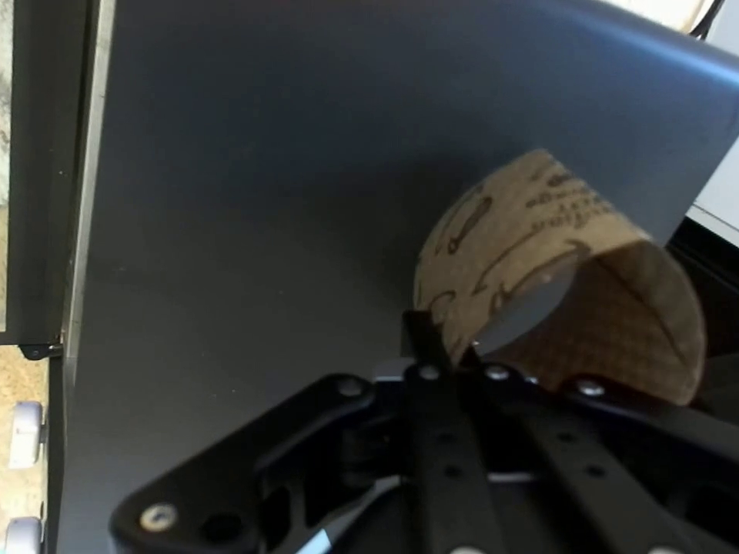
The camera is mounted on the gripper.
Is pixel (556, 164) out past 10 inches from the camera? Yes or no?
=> No
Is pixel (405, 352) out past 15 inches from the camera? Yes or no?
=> No
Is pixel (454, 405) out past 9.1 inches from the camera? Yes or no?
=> No
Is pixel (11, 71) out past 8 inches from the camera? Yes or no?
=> Yes
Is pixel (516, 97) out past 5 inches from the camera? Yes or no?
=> Yes
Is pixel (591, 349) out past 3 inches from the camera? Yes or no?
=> Yes
